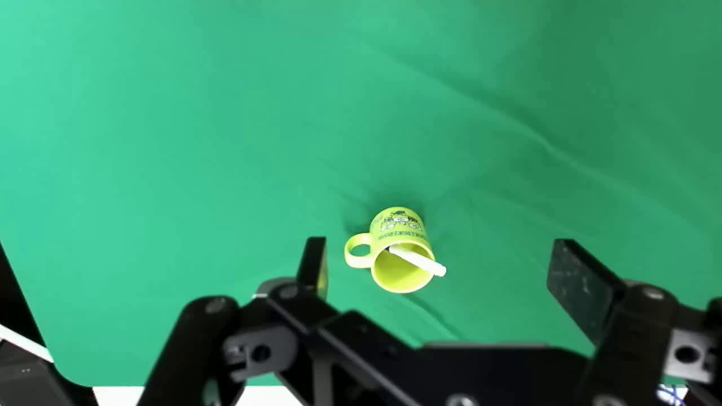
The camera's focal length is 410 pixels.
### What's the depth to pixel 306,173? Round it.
about 59 centimeters

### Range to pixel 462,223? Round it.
about 63 centimeters

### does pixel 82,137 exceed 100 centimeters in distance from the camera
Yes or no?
no

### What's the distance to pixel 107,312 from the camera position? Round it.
about 70 centimeters

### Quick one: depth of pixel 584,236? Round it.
about 65 centimeters

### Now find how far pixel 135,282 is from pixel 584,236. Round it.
about 72 centimeters

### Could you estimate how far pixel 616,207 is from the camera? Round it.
about 62 centimeters

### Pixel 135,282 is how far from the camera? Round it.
about 67 centimeters

